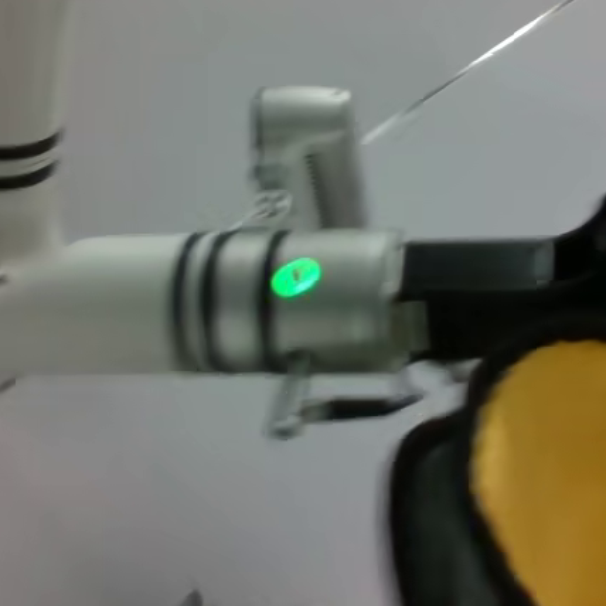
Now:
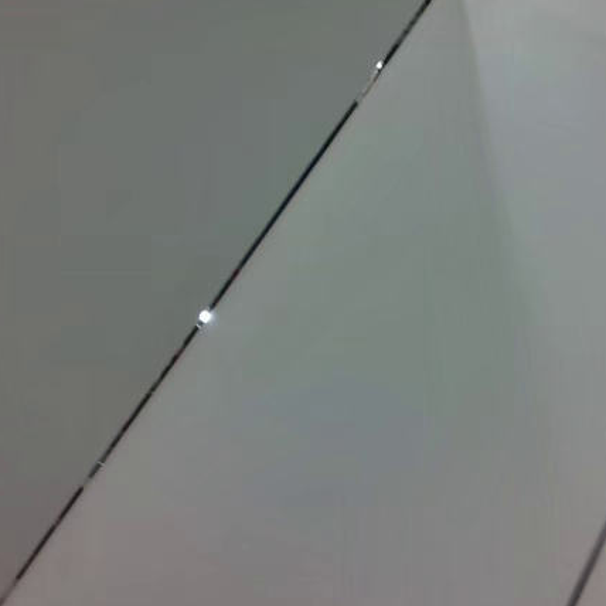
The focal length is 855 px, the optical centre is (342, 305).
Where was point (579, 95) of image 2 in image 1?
out of view
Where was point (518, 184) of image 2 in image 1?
out of view
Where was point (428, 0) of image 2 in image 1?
out of view
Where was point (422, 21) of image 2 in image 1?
out of view
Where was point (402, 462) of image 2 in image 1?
out of view
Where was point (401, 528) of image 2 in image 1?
out of view
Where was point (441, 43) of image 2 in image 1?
out of view
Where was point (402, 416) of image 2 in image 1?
out of view
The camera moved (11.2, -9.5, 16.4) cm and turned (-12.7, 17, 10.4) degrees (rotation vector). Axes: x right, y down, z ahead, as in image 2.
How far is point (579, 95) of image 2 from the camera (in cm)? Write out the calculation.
Same point in image 1: out of view, so can't triangulate
Estimated depth ≈ 64.2 cm
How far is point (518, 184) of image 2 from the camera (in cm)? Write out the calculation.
Same point in image 1: out of view, so can't triangulate
Estimated depth ≈ 62.3 cm
